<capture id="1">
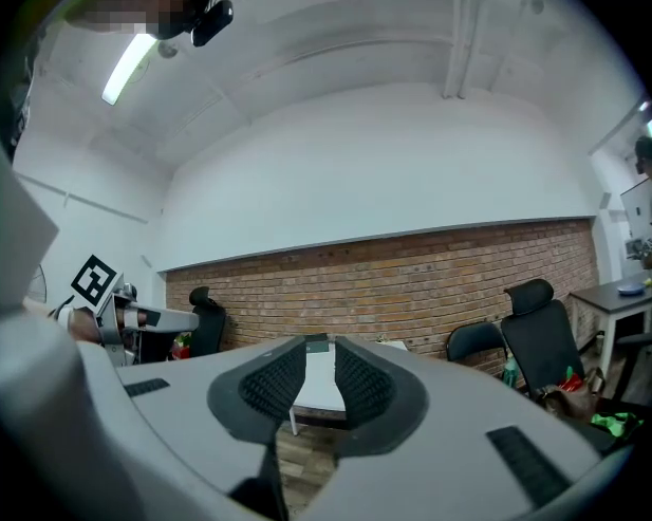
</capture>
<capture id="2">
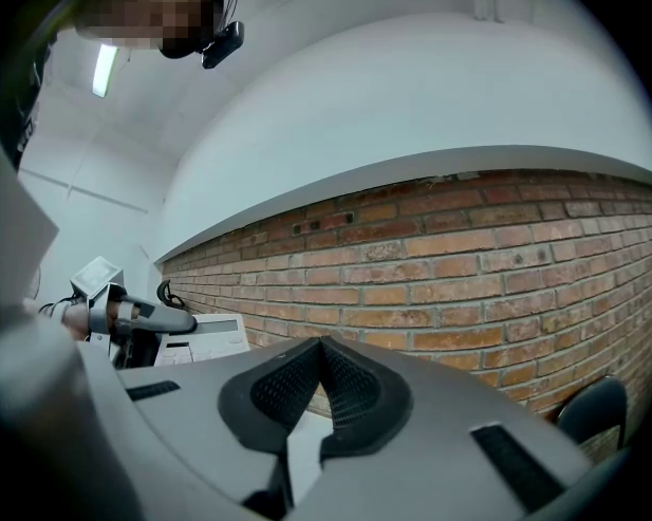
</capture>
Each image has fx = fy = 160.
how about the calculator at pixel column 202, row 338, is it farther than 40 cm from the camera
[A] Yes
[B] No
[B]
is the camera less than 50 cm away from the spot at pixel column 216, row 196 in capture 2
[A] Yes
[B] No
[B]
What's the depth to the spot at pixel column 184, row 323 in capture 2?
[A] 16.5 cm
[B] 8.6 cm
[A]
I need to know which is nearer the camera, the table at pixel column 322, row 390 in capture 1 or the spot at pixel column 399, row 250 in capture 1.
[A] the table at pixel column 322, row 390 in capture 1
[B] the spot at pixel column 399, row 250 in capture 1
[A]
